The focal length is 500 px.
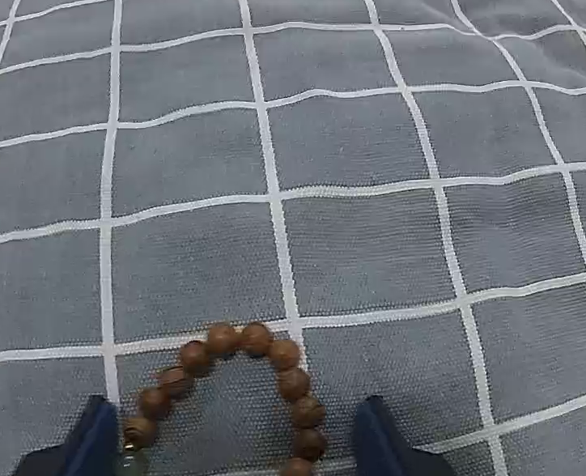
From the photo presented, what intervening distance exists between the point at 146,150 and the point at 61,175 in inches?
1.13

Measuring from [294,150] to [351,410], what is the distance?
7.8 centimetres

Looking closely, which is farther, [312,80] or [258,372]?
[312,80]

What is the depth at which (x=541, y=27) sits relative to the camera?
190 mm

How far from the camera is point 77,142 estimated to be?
0.494ft

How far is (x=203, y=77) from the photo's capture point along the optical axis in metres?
0.165

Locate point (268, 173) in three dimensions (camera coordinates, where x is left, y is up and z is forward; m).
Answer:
(0.007, 0.019, 0.147)

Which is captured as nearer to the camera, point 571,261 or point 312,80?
point 571,261

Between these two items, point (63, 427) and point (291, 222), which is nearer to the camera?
point (63, 427)

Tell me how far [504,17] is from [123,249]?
186 millimetres

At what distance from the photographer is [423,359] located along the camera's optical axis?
0.126 metres

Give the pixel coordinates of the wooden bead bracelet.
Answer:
(293, 381)

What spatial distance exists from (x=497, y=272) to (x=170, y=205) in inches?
3.84

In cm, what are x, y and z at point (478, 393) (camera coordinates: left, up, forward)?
(-5.1, -4.0, 12.2)

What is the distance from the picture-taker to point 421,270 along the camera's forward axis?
13.7 centimetres

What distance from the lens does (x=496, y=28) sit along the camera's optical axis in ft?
0.623

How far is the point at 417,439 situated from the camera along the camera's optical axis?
0.116m

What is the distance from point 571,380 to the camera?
0.124 meters
